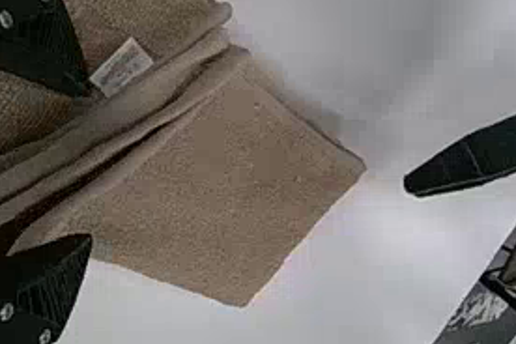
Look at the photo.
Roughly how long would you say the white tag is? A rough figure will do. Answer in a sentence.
The physical length of the white tag comes to roughly 4 cm.
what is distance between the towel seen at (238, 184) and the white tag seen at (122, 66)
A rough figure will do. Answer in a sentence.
A string stretched from the towel to the white tag would measure 13 cm.
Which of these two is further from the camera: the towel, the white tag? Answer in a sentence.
Between the towel and the white tag, the greater distance from the camera belongs to the towel.
